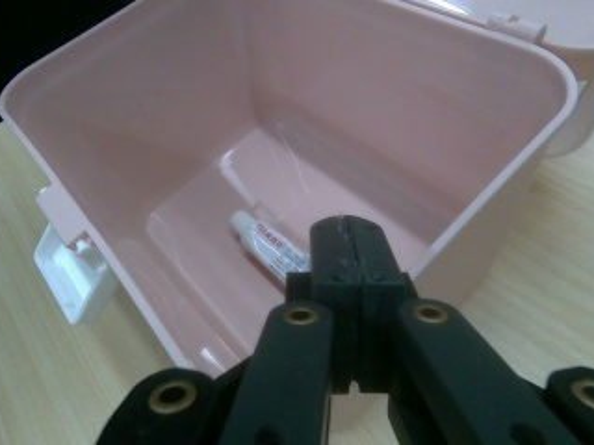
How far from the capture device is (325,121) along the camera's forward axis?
0.288 m

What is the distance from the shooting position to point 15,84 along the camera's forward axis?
7.86 inches

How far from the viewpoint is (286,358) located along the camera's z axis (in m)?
0.061

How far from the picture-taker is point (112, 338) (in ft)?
0.841

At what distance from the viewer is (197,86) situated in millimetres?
274

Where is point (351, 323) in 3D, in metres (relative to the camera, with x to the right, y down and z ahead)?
(0.011, 0.020, 0.081)

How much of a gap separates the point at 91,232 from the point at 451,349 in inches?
4.82

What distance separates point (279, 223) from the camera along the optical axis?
27.5 cm

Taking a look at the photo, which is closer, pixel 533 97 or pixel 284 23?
pixel 533 97

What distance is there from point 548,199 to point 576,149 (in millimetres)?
42

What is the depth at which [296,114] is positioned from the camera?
1.005 ft

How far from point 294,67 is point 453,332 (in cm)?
24.2

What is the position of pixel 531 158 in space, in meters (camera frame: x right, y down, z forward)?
(0.064, -0.017, 0.108)

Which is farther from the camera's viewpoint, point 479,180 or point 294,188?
point 294,188

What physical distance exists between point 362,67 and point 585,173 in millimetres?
158

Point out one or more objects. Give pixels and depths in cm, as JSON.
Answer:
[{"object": "small white tube", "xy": [268, 247], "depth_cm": 24.8}]

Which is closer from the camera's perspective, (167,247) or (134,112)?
(134,112)

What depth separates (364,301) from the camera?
79 mm
